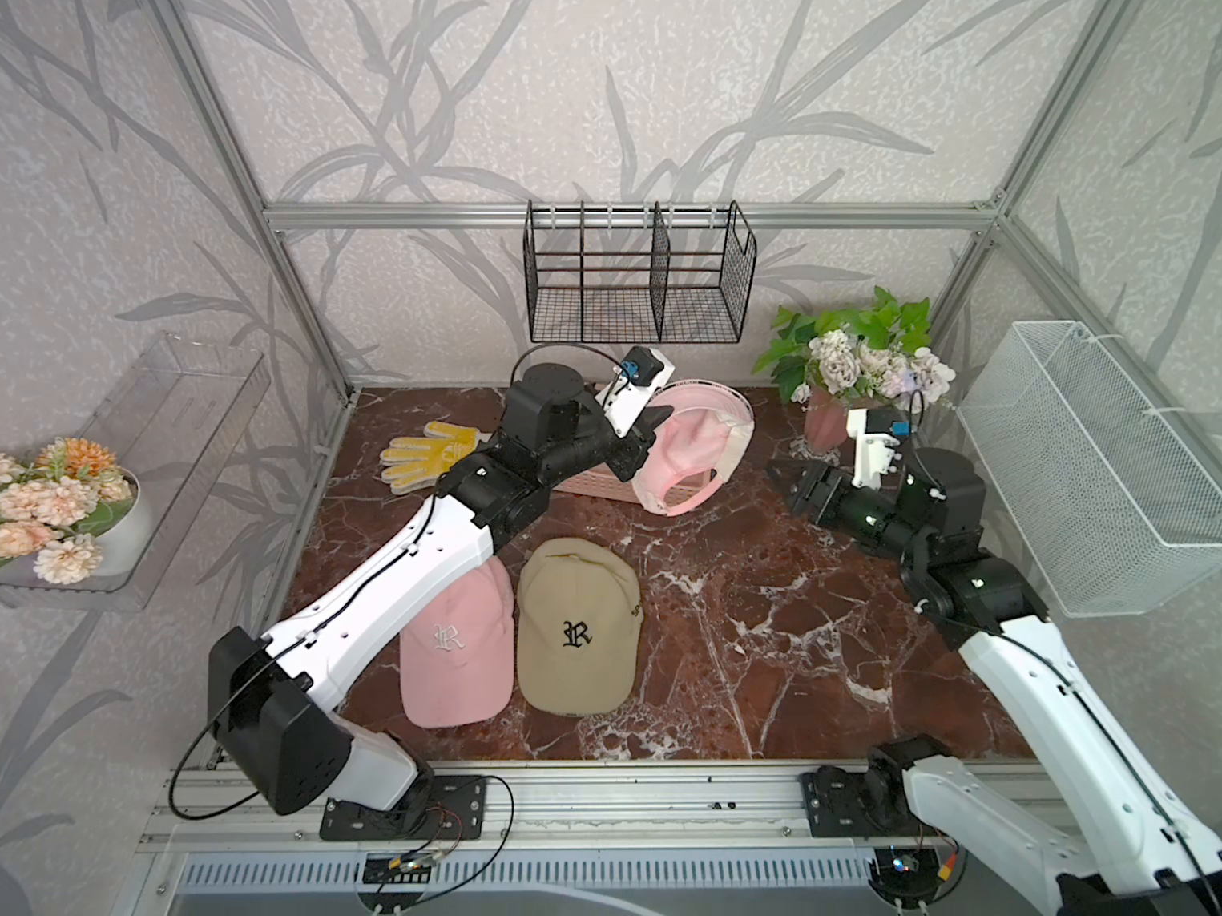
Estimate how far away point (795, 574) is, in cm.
96.8
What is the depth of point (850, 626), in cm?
91.1
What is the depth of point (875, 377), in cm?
85.6
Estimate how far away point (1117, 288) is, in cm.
77.5
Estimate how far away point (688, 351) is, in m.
1.22
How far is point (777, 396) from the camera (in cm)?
90.9
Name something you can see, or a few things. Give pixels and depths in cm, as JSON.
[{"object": "beige baseball cap", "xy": [578, 606], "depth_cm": 83.0}, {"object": "artificial flower bouquet green leaves", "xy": [881, 349], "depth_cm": 87.0}]
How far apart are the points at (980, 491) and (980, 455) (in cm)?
39.4
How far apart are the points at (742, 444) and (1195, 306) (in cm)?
52.9
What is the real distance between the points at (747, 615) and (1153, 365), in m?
0.61
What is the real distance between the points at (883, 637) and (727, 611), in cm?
23.7
